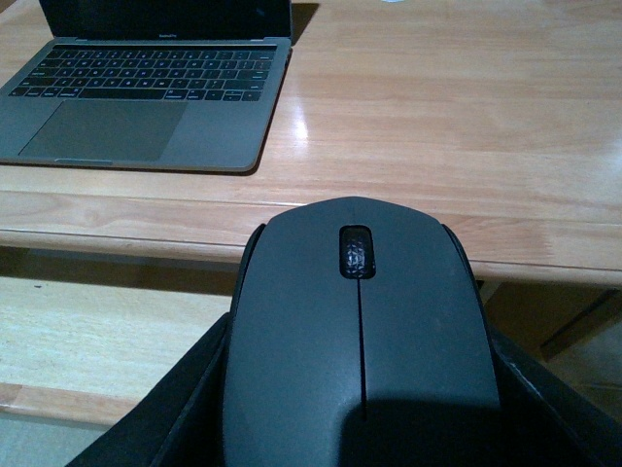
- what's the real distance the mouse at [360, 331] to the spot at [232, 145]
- 28.6 centimeters
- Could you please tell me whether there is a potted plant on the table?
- No, there isn't one in view.
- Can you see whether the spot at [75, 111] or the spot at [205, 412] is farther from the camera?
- the spot at [75, 111]
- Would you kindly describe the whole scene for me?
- A dark computer mouse fills the lower middle of the view, close to the camera. Behind it is a light wooden table with an open grey laptop at the upper left. Below the table's edge on the left, there is another pale wooden surface.
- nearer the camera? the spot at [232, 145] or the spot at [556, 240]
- the spot at [556, 240]
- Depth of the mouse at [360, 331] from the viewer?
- 7.7 centimeters
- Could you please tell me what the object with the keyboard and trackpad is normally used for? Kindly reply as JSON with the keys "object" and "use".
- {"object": "laptop", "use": "computing tasks such as typing, browsing the web and running programs"}
